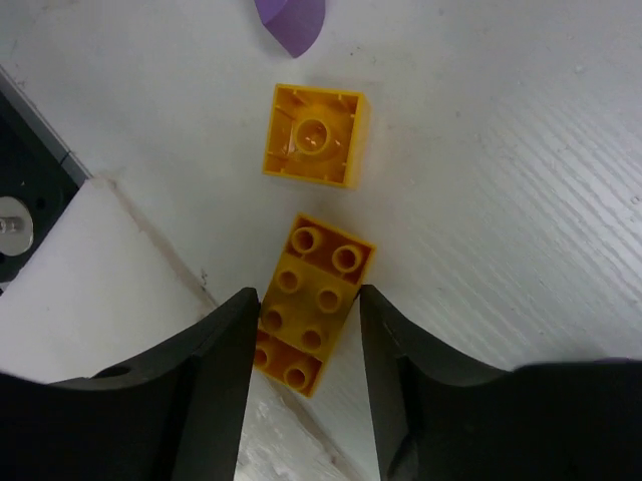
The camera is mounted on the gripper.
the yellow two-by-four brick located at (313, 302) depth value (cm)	14.2
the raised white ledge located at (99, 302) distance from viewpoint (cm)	18.6
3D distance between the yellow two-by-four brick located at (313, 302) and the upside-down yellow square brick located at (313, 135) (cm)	5.9
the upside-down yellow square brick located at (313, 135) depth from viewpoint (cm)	13.8
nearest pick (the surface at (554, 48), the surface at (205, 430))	surface at (205, 430)
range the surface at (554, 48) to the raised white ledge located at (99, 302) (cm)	21.3
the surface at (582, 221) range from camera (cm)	13.5
